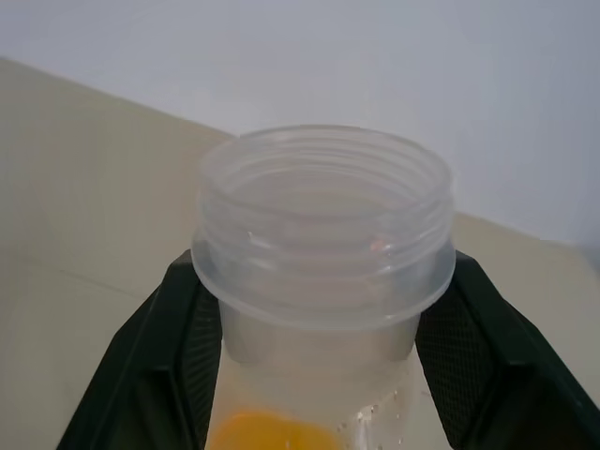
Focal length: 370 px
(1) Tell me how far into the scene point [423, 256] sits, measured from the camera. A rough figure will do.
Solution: Approximately 7 centimetres
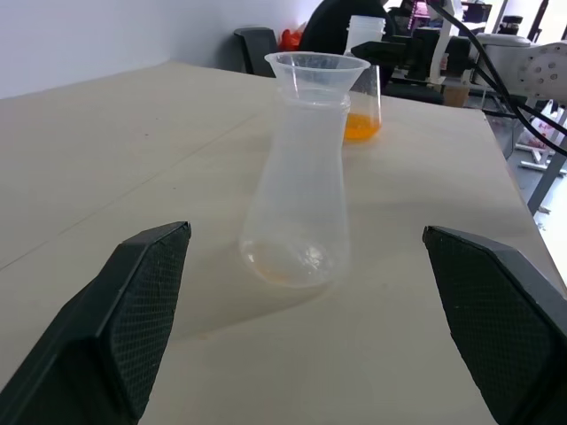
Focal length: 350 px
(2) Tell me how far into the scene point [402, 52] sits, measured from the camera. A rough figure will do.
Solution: Approximately 40 centimetres
